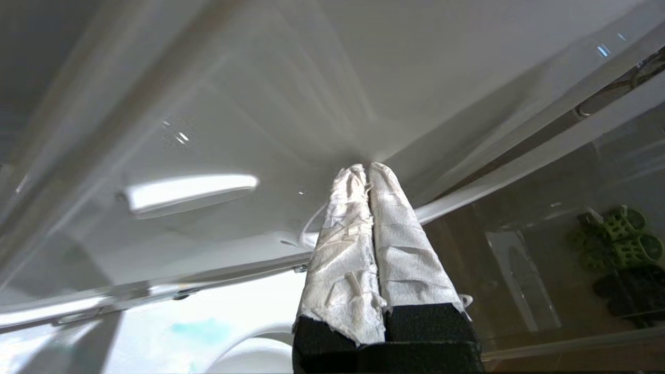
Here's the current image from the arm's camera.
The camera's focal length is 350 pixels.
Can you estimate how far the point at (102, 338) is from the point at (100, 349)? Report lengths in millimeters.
7 mm
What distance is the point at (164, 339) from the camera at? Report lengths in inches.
10.6 in
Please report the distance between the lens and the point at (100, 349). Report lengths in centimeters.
23.6 cm
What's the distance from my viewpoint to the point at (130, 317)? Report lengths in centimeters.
25.9 cm
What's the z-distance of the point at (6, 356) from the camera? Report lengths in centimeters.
20.2 cm
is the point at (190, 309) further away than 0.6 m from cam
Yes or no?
No
